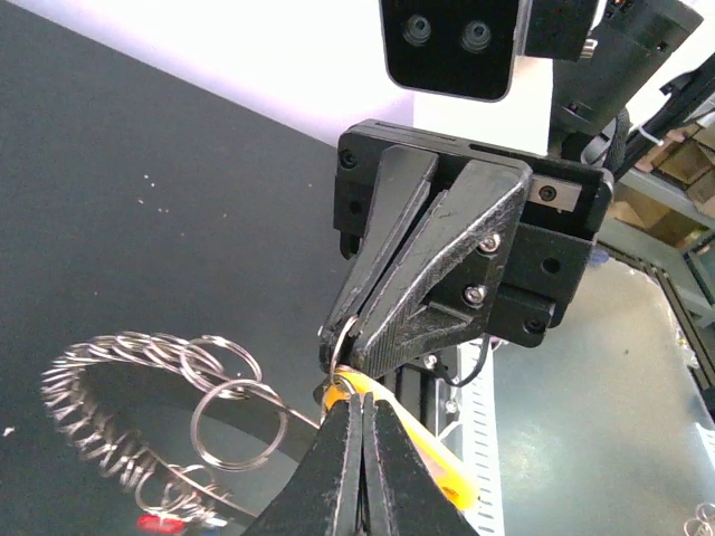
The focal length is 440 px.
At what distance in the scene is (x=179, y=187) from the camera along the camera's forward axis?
1.614 feet

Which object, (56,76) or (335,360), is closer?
(335,360)

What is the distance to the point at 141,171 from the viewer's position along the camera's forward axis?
1.585 feet

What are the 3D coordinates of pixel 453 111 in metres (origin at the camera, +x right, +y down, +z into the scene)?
(0.036, -0.061, 0.166)

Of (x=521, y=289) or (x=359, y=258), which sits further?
(x=521, y=289)

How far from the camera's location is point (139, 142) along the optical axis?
0.511 meters

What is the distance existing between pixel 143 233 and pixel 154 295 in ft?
0.248

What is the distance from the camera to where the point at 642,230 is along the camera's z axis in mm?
2937

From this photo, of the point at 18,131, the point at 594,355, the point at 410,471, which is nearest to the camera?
the point at 410,471

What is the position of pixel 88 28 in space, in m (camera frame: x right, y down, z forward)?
(-0.410, -0.369, 0.659)

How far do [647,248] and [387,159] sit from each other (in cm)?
318.0

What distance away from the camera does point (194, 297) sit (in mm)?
411

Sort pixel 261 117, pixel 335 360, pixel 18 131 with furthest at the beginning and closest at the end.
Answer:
pixel 261 117, pixel 18 131, pixel 335 360

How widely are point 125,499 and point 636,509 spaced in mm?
491

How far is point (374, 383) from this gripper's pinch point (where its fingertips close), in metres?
0.016

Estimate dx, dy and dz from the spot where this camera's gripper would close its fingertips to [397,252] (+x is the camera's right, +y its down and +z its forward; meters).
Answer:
(0.011, -0.038, 0.033)

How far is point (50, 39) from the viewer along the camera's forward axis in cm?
56.3

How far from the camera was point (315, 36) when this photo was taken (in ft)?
2.061

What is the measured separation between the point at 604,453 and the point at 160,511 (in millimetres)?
460

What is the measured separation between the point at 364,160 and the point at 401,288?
69 mm

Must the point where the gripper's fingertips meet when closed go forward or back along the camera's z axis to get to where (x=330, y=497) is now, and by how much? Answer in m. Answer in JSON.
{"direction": "back", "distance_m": 0.040}

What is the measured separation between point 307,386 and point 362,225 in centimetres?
25.1

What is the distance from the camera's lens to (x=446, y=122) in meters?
0.169

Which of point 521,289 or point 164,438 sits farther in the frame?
point 164,438

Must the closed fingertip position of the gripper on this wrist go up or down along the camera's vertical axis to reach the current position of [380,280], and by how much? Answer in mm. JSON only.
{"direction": "up", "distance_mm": 30}

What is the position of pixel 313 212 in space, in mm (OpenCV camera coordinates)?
(-57, -74, 557)

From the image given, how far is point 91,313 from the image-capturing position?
0.362m
